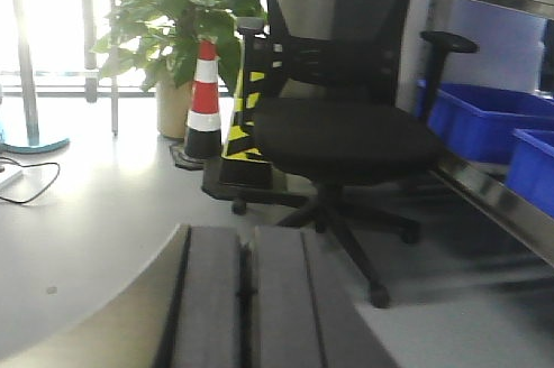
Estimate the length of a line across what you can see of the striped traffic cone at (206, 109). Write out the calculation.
True span: about 41.4 cm
Edges: (191, 168), (217, 69)
Apparent span = sqrt((217 - 191)^2 + (168 - 69)^2) = 102 px
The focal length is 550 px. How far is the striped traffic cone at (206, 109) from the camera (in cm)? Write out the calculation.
Distance = focal length * true span / apparent span = 550 * 41.4 / 102 = 223.2 cm
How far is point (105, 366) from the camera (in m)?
0.07
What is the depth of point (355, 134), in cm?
145.1
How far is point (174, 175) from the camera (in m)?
2.16
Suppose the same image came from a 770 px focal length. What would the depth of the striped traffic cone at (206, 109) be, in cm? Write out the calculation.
Distance = focal length * true span / apparent span = 770 * 41.4 / 102 = 312.5 cm
